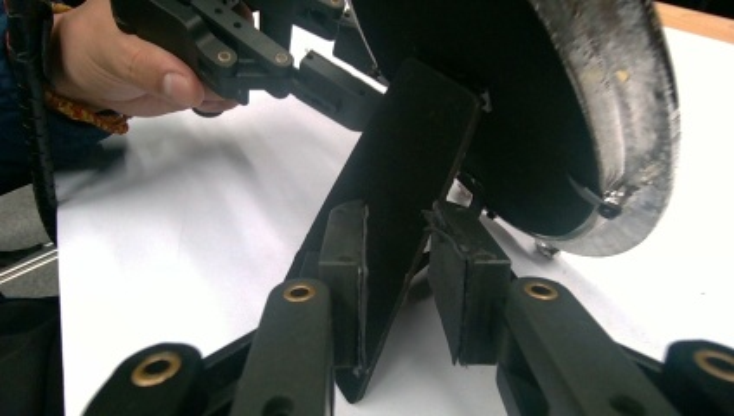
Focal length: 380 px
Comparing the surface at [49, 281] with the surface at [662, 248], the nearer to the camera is the surface at [662, 248].
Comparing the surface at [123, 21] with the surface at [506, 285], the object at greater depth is the surface at [123, 21].
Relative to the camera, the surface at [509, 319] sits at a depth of 3 inches.
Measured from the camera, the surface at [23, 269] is 49 inches away.
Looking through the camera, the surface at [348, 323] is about 3 inches away.
